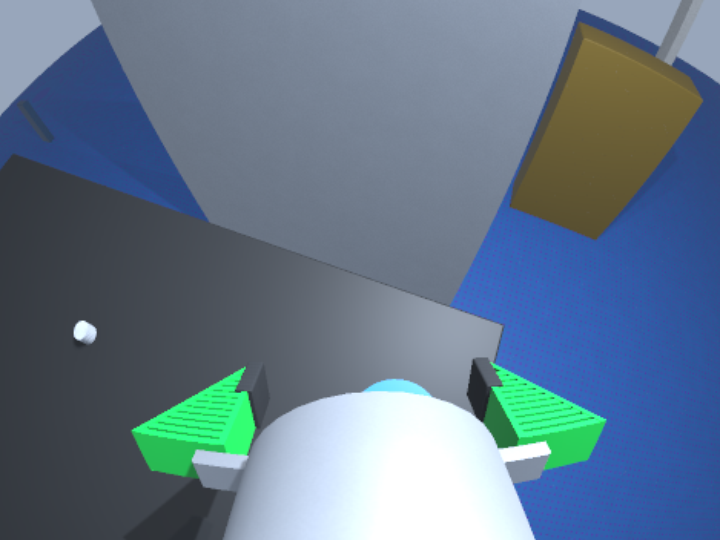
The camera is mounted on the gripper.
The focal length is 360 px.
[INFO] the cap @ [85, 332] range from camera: 10.9 in
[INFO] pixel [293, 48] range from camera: 20.0 in
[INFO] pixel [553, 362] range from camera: 43.6 in
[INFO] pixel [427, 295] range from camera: 43.4 in
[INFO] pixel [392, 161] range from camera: 26.3 in
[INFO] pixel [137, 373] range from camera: 10.8 in
